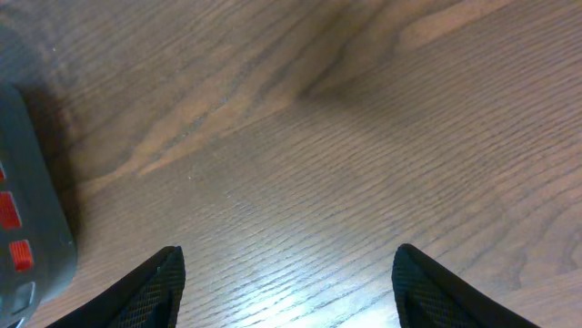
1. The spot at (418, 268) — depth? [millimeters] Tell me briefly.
Seen from the camera, the spot at (418, 268) lies at a depth of 76 millimeters.
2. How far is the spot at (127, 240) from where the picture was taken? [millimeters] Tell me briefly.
Looking through the camera, the spot at (127, 240) is about 240 millimeters away.
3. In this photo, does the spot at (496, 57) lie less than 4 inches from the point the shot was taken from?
Nope
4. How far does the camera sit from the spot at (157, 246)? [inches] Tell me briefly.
The distance from the camera to the spot at (157, 246) is 9.3 inches.
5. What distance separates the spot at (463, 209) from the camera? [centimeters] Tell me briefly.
Along the camera's viewing axis, the spot at (463, 209) is 20.3 centimeters out.
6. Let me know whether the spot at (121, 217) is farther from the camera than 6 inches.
Yep
